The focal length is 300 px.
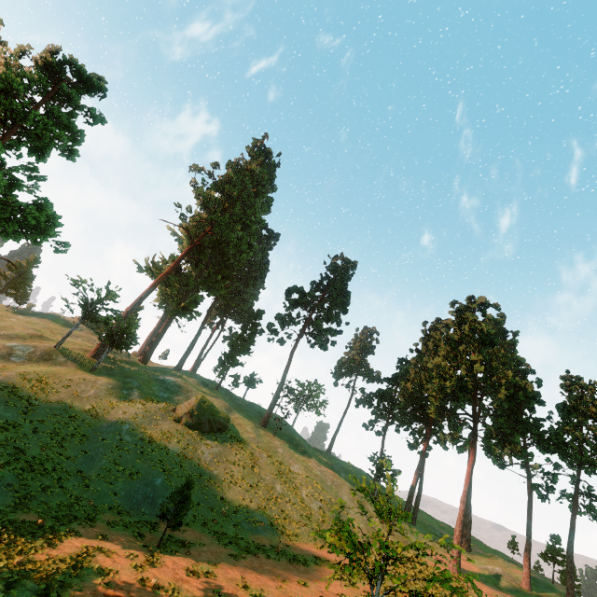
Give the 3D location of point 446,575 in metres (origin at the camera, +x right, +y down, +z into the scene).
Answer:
(5.81, 10.87, 11.73)

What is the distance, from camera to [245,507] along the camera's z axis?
25016 mm

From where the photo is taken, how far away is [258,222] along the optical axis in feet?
190

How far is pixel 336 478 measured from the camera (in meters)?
37.7

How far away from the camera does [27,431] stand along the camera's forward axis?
21.9 m

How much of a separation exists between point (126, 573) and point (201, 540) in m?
7.16

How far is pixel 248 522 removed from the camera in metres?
23.5

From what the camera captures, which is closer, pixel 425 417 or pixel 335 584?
pixel 335 584

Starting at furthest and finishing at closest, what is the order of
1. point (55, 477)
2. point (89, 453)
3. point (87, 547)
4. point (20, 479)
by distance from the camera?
point (89, 453) → point (55, 477) → point (20, 479) → point (87, 547)

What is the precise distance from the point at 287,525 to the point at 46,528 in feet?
57.8

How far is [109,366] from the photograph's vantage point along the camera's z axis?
40031mm

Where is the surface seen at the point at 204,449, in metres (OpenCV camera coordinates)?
(-9.35, 15.03, 29.78)

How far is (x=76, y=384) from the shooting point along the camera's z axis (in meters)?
30.1

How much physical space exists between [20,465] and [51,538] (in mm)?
7063

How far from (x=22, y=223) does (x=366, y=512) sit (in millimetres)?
19188

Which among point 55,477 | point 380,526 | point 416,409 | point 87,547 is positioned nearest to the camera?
point 87,547

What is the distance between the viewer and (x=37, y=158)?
55.1 feet

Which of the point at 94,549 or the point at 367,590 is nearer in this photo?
the point at 94,549

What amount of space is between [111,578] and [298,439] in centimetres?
3699

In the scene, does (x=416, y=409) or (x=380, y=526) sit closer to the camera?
(x=380, y=526)

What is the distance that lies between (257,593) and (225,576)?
6.62ft

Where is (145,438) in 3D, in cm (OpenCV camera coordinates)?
(-1360, 1252, 2662)

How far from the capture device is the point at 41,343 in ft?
124
